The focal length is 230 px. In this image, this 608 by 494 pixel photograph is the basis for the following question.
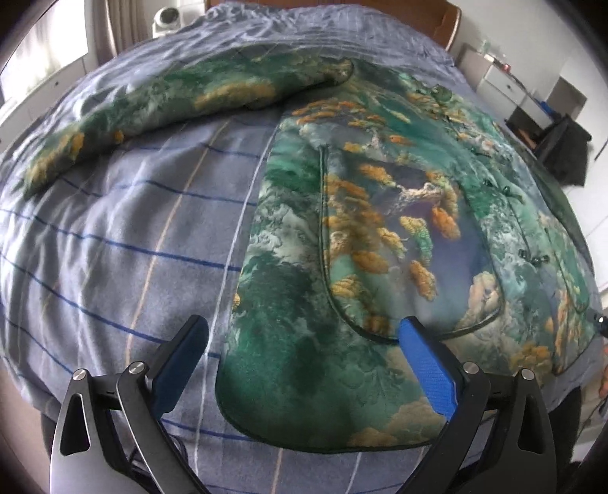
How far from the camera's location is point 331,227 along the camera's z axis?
12.8cm

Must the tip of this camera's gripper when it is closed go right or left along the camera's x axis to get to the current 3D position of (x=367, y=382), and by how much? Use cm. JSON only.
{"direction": "right", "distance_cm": 2.9}

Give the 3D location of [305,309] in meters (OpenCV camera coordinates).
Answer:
(0.002, 0.025, 0.098)

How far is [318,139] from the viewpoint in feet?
0.57

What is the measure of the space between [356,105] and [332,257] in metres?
0.21

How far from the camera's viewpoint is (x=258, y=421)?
0.236ft

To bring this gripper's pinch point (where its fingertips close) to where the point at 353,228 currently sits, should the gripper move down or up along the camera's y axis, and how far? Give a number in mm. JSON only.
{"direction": "up", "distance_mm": 47}

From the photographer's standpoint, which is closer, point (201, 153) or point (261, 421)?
point (261, 421)

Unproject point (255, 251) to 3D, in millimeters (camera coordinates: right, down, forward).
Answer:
(-23, 0, 114)

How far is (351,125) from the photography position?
196 millimetres

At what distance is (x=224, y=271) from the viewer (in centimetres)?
13.0

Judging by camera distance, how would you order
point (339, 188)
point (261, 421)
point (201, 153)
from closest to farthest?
1. point (261, 421)
2. point (339, 188)
3. point (201, 153)

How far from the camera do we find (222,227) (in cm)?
14.5

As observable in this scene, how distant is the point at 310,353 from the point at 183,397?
7.9 cm

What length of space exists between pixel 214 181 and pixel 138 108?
0.439ft

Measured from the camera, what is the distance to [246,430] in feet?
0.23

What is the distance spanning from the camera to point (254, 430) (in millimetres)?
70

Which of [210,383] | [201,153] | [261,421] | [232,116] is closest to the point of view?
[261,421]

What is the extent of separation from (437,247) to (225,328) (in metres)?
0.14

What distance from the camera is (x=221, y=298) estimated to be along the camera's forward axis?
123 millimetres

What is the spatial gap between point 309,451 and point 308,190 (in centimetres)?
13.9

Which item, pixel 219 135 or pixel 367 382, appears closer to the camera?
pixel 367 382

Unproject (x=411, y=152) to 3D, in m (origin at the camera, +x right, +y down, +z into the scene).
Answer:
(0.103, -0.092, 0.189)

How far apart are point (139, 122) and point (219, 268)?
172mm

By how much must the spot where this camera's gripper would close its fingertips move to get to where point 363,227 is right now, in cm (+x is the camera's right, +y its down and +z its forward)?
(3.7, -4.9, 0.3)

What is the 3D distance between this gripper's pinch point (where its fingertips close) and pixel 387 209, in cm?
8.5

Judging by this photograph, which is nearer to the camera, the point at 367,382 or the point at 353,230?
the point at 367,382
